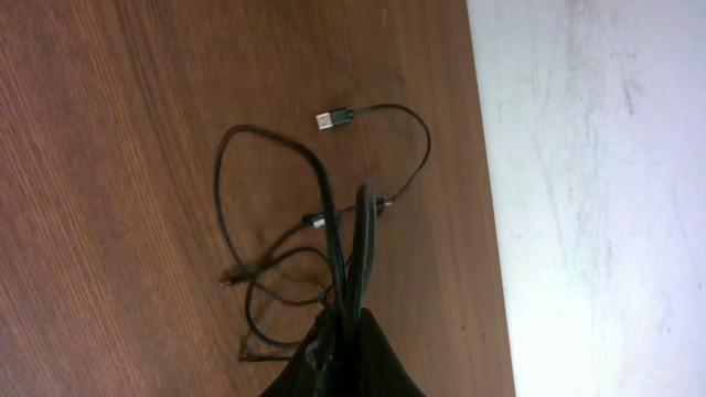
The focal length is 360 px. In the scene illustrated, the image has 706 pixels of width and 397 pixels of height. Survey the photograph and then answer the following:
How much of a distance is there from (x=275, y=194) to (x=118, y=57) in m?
0.147

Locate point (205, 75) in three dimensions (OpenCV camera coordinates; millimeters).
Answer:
(-112, -93, 269)

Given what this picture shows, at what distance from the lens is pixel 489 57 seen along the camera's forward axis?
0.473 meters

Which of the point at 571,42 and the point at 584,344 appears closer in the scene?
the point at 571,42

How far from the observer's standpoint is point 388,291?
40.6cm

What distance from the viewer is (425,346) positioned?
0.453 metres

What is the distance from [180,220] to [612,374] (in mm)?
574

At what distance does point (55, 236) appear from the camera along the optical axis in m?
0.219

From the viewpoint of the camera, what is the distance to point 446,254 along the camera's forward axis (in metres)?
0.470

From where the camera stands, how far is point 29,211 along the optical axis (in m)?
0.210

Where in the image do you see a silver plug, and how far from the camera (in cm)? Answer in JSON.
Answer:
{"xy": [330, 117], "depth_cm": 34.2}

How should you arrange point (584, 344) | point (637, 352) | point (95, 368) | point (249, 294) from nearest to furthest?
point (95, 368) < point (249, 294) < point (637, 352) < point (584, 344)

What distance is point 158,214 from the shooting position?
0.254 meters

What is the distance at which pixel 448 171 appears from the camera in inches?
18.24

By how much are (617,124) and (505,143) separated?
0.430 ft

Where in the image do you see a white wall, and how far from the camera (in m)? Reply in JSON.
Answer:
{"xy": [574, 165], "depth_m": 0.438}

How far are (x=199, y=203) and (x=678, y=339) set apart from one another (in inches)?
21.21

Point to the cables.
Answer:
(320,221)

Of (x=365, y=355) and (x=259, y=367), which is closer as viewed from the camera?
(x=365, y=355)

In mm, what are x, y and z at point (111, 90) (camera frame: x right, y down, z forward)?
(-159, -71, 233)
